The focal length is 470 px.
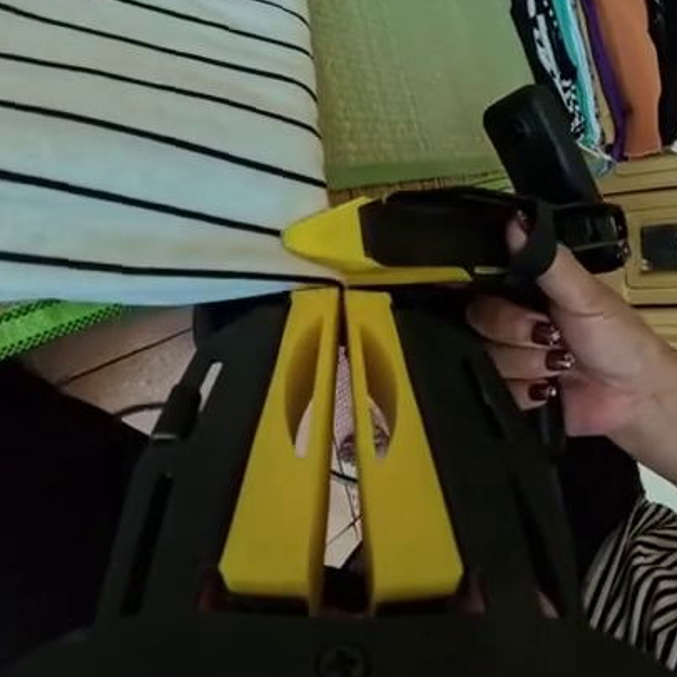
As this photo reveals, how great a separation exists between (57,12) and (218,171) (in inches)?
3.21

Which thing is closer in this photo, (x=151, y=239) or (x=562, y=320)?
(x=151, y=239)

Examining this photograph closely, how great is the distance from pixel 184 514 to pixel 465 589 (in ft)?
0.148

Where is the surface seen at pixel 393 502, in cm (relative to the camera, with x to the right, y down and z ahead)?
(0.9, 2.6, 7.3)

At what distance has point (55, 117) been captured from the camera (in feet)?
0.376

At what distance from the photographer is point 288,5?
0.184 meters

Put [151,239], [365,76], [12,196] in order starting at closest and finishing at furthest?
[12,196] < [151,239] < [365,76]

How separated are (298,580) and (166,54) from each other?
0.553ft

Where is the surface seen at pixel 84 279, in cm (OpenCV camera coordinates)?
(-7.3, -1.6, 12.2)

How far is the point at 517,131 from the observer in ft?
0.719

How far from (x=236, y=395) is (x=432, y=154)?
29.8cm

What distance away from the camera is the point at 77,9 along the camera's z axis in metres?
0.122

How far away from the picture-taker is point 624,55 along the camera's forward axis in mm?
520

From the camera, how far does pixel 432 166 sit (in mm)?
332

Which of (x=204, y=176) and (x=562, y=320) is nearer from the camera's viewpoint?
(x=204, y=176)

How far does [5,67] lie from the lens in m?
0.105

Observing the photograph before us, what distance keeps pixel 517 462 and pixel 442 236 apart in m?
0.102

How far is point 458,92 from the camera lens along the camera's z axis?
0.377m

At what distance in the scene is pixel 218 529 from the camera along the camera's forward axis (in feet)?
0.226

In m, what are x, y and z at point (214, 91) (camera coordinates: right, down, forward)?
(-0.046, -0.090, 0.154)

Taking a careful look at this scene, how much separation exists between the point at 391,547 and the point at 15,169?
0.129 meters

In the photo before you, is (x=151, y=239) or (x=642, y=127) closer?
(x=151, y=239)

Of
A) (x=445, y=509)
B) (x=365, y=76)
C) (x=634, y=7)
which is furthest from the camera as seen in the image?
(x=634, y=7)
